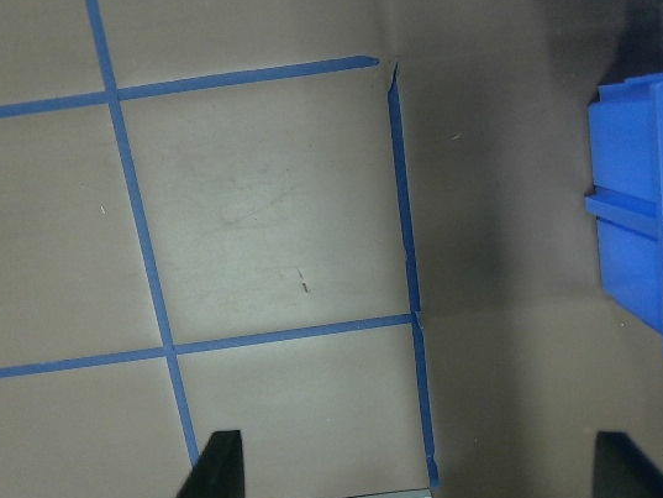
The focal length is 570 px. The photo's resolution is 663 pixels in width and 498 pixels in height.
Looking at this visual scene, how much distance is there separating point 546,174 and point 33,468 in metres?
0.585

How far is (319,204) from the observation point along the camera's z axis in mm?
526

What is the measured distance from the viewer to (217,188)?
0.525 meters

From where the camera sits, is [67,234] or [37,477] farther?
[37,477]

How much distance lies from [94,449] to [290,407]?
205mm

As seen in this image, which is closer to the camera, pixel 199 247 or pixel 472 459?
pixel 199 247

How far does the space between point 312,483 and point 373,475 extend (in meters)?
0.064

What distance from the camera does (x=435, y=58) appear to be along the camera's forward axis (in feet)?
1.619

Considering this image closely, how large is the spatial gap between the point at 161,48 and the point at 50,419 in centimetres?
37.7

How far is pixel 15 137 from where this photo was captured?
519mm

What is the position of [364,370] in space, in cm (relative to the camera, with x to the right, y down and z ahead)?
(3.3, 12.0, 56.2)

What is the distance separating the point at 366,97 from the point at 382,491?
15.68 inches

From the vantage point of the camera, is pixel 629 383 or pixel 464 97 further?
pixel 629 383

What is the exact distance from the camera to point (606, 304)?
0.539m

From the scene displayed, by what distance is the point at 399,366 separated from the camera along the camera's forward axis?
0.560 meters

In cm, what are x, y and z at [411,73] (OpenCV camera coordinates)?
(7.0, -15.2, 49.7)

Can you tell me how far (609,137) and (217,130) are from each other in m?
0.335

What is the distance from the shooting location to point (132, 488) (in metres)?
0.598

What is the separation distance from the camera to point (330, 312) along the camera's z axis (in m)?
0.549

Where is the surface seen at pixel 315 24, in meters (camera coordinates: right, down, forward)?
(-0.013, -0.191, 0.491)

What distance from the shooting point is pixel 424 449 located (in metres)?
0.580
